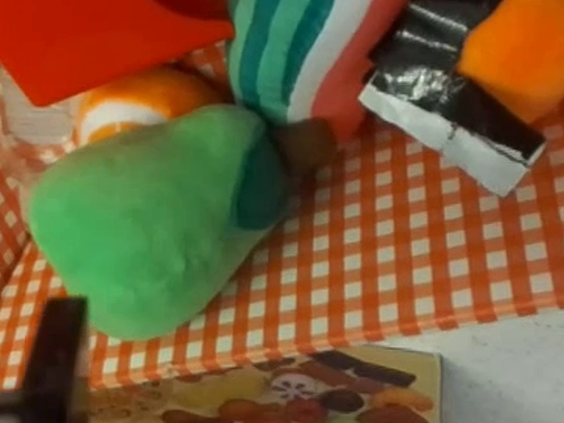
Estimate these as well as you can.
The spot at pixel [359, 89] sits 0.298m from the camera.
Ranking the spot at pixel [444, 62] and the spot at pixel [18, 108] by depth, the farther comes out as the spot at pixel [18, 108].
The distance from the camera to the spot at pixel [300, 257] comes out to 0.310m.
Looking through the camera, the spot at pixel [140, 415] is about 0.388m away.
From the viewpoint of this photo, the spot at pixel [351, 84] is 0.291m away.
